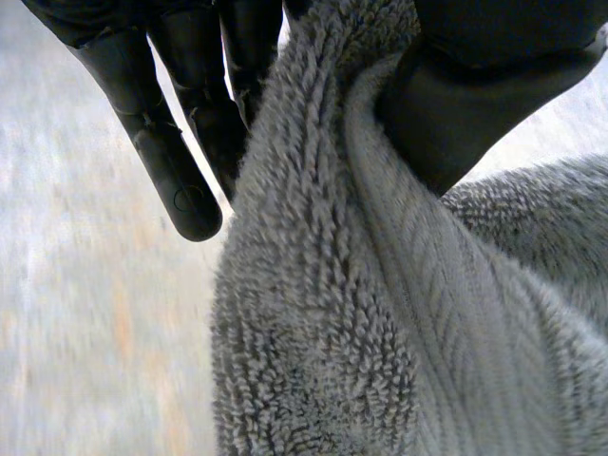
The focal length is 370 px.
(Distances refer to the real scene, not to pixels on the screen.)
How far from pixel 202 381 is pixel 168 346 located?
65mm

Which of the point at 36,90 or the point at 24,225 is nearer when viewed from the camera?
the point at 24,225

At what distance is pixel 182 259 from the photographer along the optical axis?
0.544 m

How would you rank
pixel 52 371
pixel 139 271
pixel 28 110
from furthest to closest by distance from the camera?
1. pixel 28 110
2. pixel 139 271
3. pixel 52 371

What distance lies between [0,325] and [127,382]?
184 millimetres

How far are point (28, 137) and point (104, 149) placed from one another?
0.418ft

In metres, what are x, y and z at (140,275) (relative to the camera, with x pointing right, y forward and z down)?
(-0.233, 0.525, 0.062)

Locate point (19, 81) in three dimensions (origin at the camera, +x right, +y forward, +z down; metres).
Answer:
(-0.522, 0.676, -0.274)

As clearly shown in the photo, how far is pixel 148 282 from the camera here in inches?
20.51

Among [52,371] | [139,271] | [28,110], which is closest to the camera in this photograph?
[52,371]

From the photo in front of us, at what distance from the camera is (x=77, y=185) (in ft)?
1.924

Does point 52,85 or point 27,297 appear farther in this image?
point 52,85

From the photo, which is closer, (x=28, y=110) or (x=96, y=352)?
(x=96, y=352)

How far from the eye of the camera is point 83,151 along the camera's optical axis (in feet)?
2.037

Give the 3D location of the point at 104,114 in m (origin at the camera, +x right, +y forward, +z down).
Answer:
(-0.360, 0.667, -0.210)

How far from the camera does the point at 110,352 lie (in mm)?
469

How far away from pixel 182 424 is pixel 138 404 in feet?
0.195

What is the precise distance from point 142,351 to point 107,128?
404mm

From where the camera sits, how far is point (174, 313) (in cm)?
50.3

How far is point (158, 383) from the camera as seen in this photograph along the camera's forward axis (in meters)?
0.457

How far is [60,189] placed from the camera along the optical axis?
58.0 cm

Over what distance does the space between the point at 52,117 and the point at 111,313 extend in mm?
391

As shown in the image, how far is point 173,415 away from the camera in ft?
1.446
